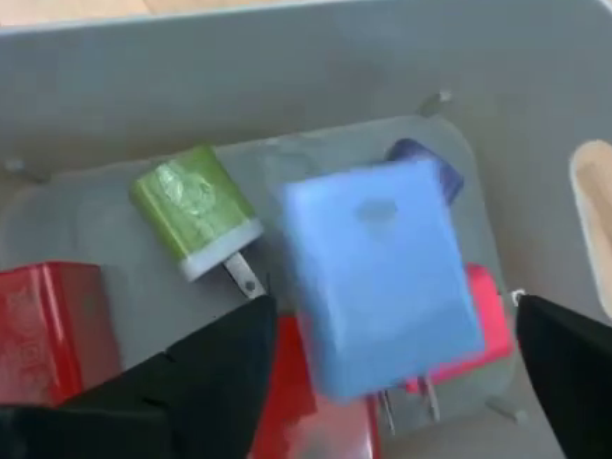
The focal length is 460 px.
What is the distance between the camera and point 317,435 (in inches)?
5.33

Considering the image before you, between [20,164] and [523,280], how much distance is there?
18.4cm

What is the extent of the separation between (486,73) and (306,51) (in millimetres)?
71

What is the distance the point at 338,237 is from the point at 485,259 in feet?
0.345

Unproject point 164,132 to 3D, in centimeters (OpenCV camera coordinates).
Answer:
(-4.6, -3.2, 15.4)

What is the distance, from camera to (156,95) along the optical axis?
0.423 feet

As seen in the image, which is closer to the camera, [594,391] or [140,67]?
[594,391]

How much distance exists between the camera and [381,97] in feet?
0.547

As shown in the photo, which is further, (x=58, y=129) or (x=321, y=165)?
(x=321, y=165)

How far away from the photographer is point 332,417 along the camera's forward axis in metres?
0.137

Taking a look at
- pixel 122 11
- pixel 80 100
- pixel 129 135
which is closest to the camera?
pixel 80 100

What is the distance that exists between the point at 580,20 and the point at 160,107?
0.398ft

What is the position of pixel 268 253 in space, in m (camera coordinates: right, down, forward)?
(-0.014, 0.010, 0.178)

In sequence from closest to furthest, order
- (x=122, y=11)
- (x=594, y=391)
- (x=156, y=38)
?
1. (x=594, y=391)
2. (x=156, y=38)
3. (x=122, y=11)

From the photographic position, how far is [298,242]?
0.114 m

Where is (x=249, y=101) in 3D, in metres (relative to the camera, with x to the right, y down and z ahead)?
(-0.017, -0.041, 0.146)

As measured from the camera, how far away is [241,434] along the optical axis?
0.273 feet

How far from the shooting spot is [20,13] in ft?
0.570

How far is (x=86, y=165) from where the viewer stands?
166mm

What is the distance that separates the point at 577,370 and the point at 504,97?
0.113m

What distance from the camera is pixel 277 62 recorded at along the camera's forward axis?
0.125m

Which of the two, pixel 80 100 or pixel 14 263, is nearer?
pixel 80 100

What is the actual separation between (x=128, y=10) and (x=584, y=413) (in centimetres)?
19.6
